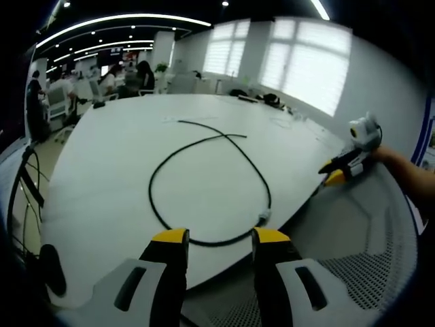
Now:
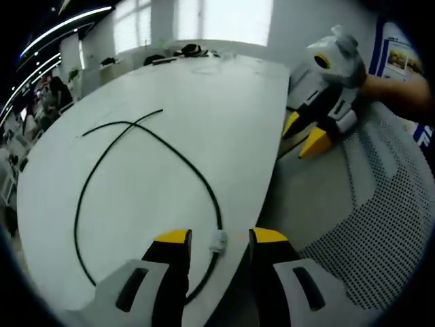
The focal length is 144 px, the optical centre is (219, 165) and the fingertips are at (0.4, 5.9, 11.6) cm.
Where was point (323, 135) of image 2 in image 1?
[341, 174]
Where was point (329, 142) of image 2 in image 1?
[344, 180]
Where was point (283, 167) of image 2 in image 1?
[314, 201]
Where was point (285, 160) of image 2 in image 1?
[316, 196]
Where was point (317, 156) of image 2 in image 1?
[337, 191]
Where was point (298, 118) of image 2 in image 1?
[330, 163]
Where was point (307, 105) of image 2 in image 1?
[338, 157]
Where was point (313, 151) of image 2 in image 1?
[334, 182]
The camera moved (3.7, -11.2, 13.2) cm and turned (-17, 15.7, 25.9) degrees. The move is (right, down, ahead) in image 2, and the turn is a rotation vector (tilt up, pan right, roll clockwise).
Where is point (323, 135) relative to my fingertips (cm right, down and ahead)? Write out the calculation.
Same point in image 1: (341, 174)
Lens distortion: too large to triangulate
Depth by eye ~ 14.2 cm
Right of the camera ~ 12.9 cm
Down from the camera ~ -3.7 cm
From the fingertips = (right, down, depth) - fingertips = (12.9, -3.7, 14.2) - (0.4, 5.9, 11.6) = (12.5, -9.6, 2.6) cm
Between the fingers? no
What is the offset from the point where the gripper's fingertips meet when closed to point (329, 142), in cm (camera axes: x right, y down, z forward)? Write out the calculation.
Same point in image 1: (344, 180)
Lens distortion: too large to triangulate
Depth by eye ~ 15.0 cm
Right of the camera ~ 14.7 cm
Down from the camera ~ -3.1 cm
From the fingertips = (right, down, depth) - fingertips = (14.7, -3.1, 15.0) - (0.4, 5.9, 11.6) = (14.3, -9.0, 3.4) cm
Between the fingers? no
